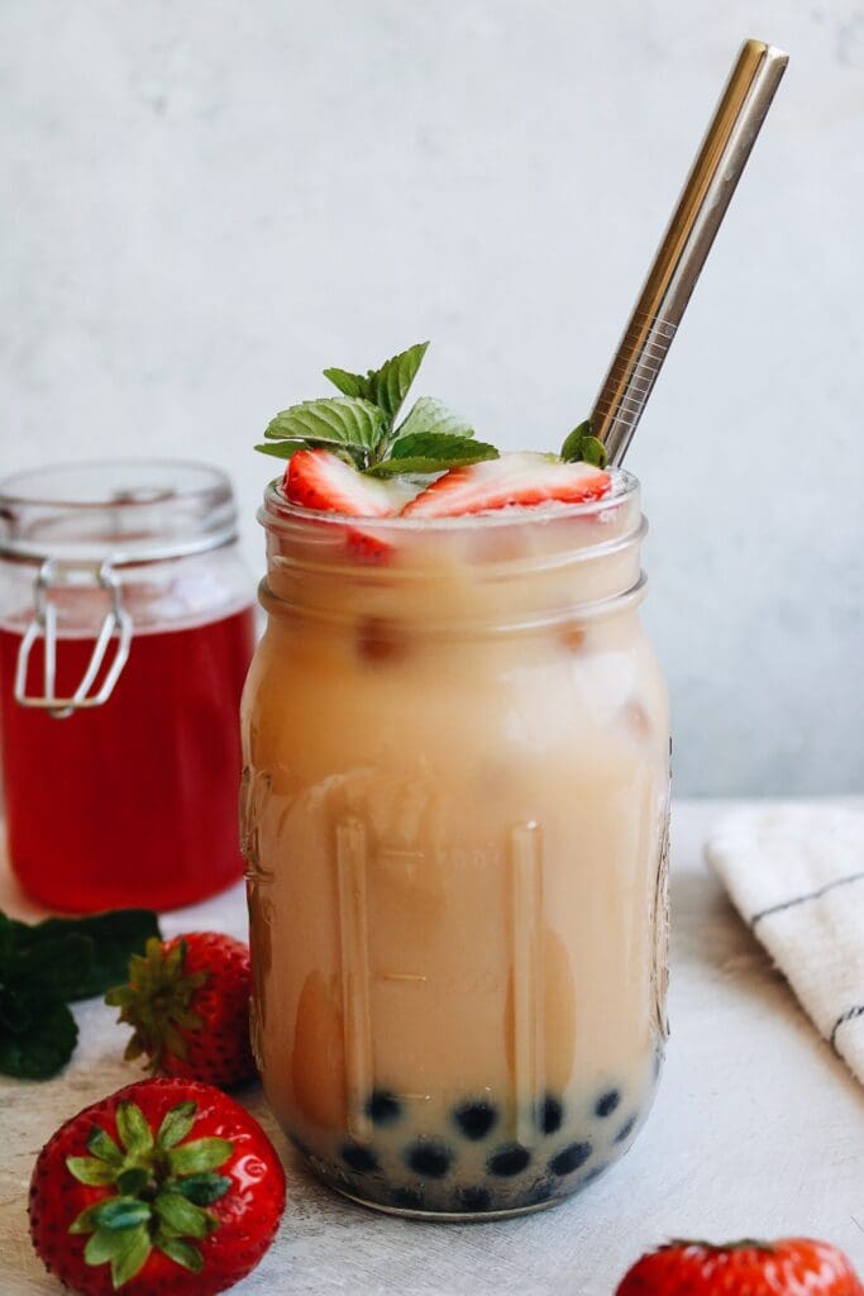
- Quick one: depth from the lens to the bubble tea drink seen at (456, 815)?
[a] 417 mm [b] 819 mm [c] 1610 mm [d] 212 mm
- [a]
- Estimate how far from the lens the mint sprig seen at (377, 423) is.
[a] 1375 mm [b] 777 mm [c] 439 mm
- [c]
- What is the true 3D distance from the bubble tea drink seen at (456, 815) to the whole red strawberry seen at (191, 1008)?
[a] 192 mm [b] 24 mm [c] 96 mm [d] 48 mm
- [c]
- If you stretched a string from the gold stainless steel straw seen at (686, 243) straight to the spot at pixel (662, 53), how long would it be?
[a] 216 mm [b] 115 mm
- [a]
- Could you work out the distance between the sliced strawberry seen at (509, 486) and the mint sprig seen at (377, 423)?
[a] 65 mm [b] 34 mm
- [b]
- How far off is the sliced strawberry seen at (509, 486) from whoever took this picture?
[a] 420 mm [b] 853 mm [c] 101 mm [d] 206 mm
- [a]
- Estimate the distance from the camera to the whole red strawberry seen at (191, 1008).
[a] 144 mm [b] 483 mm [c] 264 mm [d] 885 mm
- [b]
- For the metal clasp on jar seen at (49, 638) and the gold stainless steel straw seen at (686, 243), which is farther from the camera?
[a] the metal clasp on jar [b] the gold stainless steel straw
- [a]
